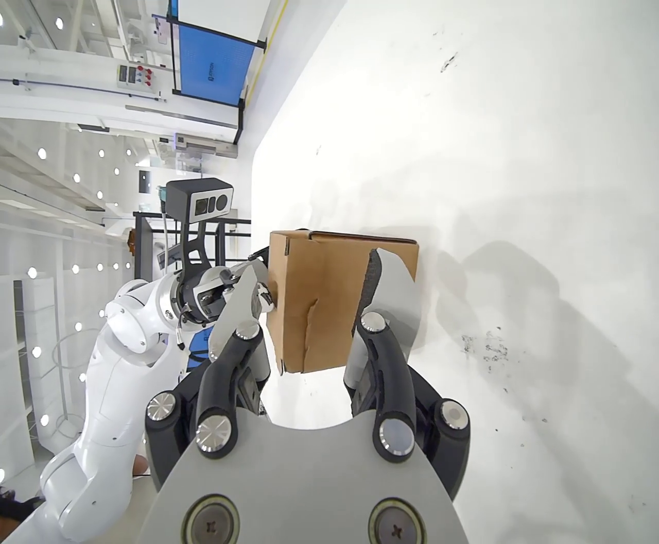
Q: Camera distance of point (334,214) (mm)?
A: 270 millimeters
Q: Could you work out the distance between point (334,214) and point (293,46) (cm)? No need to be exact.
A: 244 centimeters
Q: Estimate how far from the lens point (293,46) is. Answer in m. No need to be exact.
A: 1.96 meters
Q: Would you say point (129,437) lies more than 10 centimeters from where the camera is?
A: yes
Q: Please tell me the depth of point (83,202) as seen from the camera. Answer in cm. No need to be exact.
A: 410 centimeters
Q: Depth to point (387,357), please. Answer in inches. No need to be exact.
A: 3 inches
